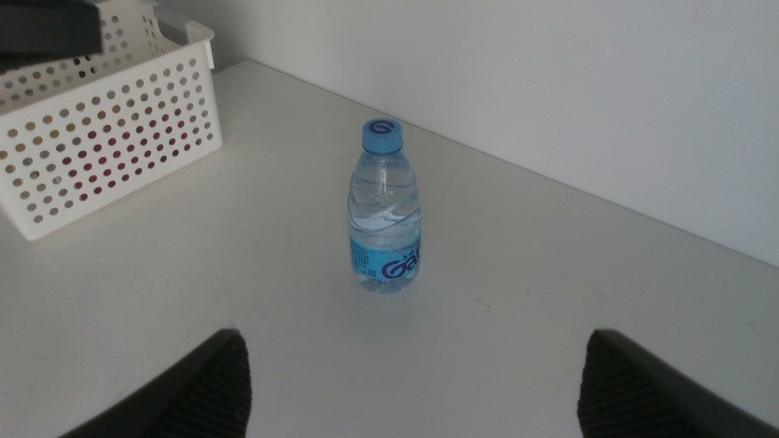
**Question:** How far does the hand have to reach forward to get level with the blue cap at pixel [382, 129]?
**Answer:** 0.325 m

**Question:** Relative to my fingertips, how far to the side is the bottle at pixel [385, 211]?
**Answer:** left by 0.012 m

**Question:** Say whether the blue cap at pixel [382, 129] is left of the gripper. Yes or no?
**Answer:** yes

**Question:** Along the approach direction, how far must the gripper still advance to reach the bottle at pixel [385, 211]?
**Answer:** 0.315 m

